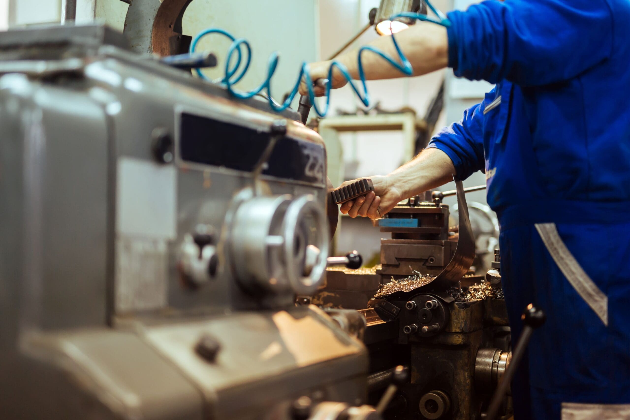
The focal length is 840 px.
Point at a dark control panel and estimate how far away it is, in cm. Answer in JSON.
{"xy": [247, 149], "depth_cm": 152.6}
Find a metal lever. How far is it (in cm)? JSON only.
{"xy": [190, 60], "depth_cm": 151.8}
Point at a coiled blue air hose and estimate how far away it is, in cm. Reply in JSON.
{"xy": [304, 72], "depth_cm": 168.2}
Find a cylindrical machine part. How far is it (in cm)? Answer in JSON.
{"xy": [279, 245], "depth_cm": 144.9}
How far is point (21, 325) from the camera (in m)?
1.204
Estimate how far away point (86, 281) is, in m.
1.267
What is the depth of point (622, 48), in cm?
190.6
